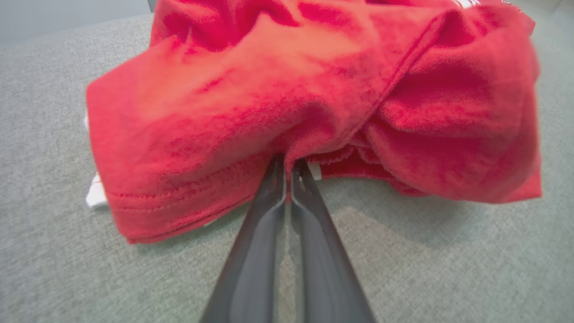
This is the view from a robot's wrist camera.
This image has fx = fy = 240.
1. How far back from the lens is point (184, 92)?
7.5 centimeters from the camera.
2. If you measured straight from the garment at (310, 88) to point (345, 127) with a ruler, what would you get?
Best guess: 2.0 centimeters.
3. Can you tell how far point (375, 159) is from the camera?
Point (375, 159) sits about 11.4 centimeters away.
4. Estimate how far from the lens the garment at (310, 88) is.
7.5 centimeters from the camera.
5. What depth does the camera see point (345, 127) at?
The camera is 8.6 centimeters from point (345, 127).
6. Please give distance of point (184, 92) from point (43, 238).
Around 9.0 centimeters.
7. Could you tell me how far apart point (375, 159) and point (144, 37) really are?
~20.9 centimeters
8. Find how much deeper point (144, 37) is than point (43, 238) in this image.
9.9 centimeters.
